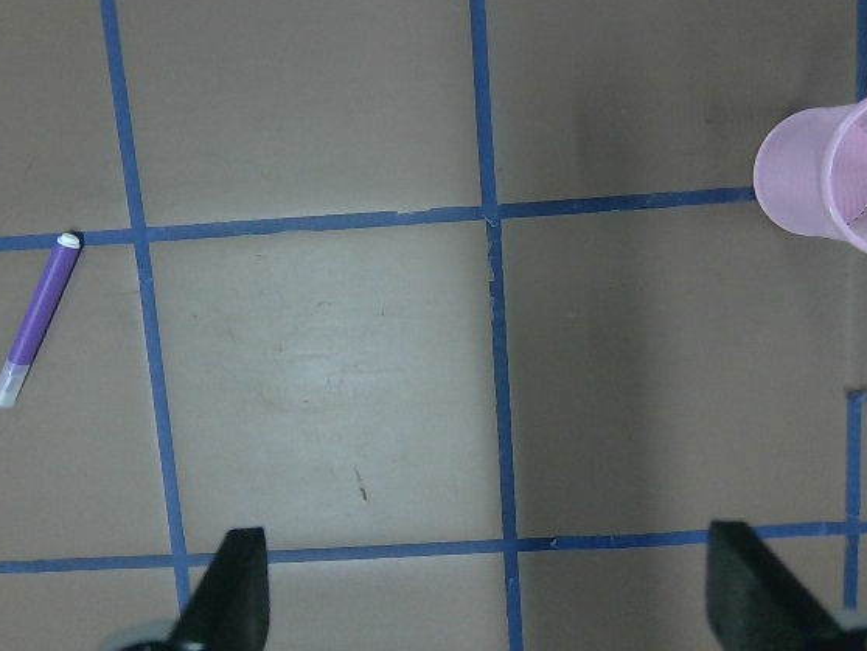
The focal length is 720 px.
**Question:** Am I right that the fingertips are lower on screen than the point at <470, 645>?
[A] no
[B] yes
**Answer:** [A]

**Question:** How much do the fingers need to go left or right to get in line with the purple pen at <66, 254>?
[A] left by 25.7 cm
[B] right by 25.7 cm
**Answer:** [A]

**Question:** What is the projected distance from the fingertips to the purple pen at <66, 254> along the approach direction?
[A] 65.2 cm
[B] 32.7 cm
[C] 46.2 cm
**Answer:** [B]

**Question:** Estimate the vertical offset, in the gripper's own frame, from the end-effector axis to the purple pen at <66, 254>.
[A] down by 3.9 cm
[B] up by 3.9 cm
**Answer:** [B]

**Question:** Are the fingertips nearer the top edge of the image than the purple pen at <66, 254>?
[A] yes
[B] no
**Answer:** [B]

